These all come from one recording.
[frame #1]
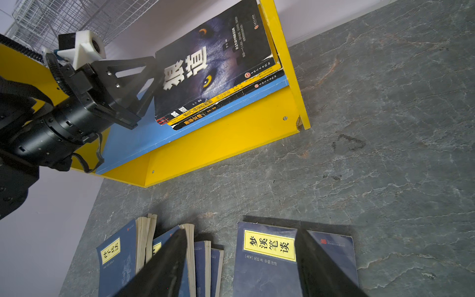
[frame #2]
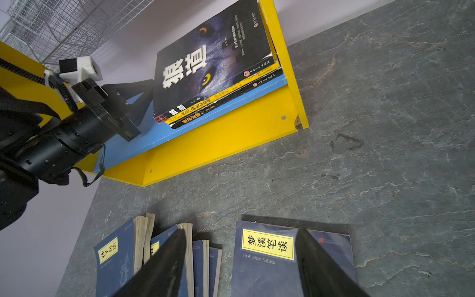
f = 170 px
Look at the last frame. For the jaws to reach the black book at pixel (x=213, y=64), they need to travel 4 centimeters to the left, 7 centimeters up and 22 centimeters forward.
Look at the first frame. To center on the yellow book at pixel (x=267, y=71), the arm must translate right.
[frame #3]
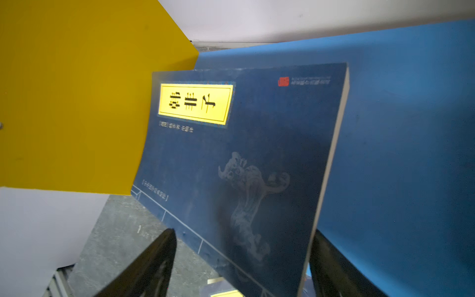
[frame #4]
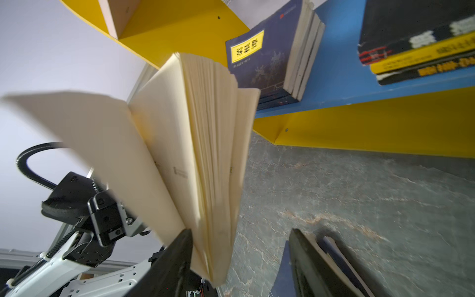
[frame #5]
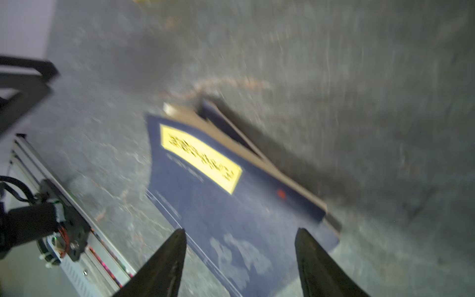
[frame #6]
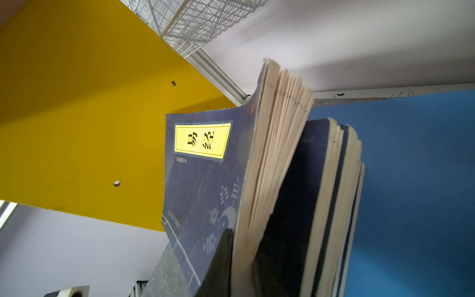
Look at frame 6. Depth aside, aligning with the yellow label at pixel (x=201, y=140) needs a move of 3 centimeters to the left and 2 centimeters up.
